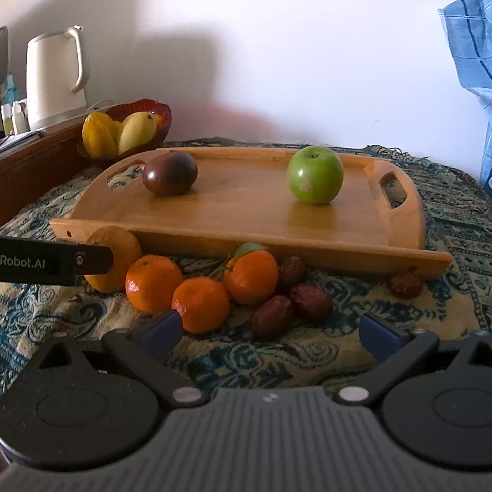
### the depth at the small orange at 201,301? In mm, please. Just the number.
166

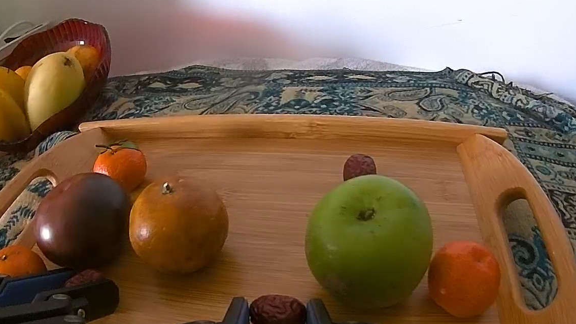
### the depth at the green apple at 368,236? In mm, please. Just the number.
148

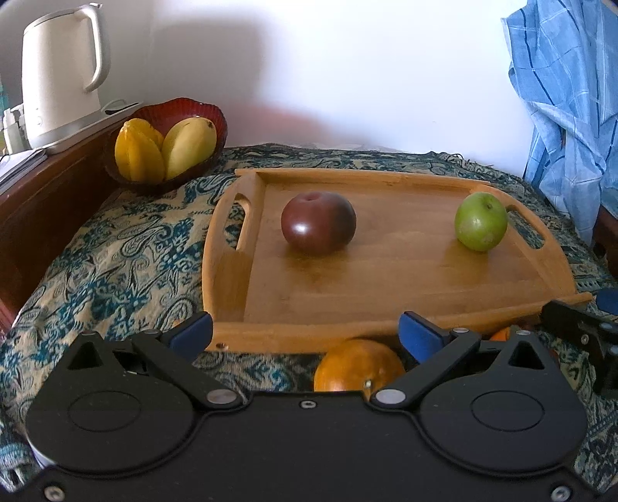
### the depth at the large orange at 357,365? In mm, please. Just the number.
139

